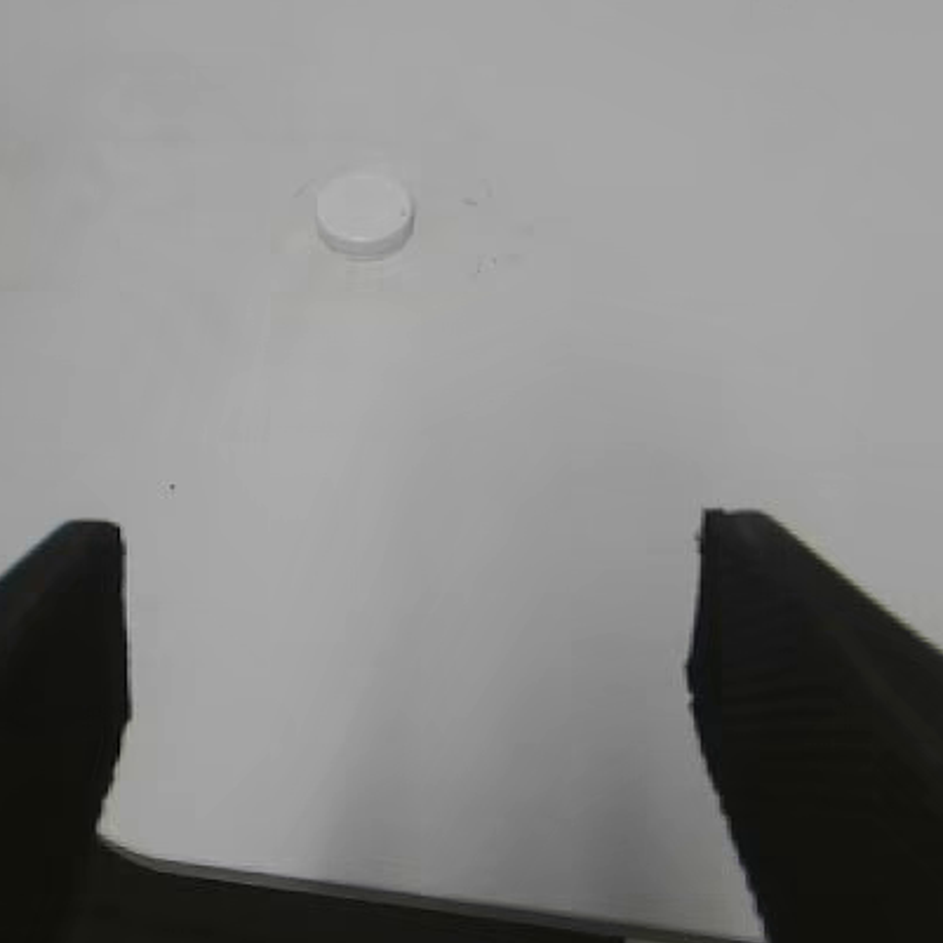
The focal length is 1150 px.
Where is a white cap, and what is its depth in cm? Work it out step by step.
Location: (365, 210)
Edge pixels: (316, 216), (412, 216)
Size in pixels = 412 − 316 = 96 px
Real size ≈ 3.9 cm
Depth = focal length × real size / size in pixels = 1150 × 3.9 / 96 = 46.7 cm
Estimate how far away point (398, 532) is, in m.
0.388
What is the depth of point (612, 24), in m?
0.550
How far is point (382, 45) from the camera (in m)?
0.538
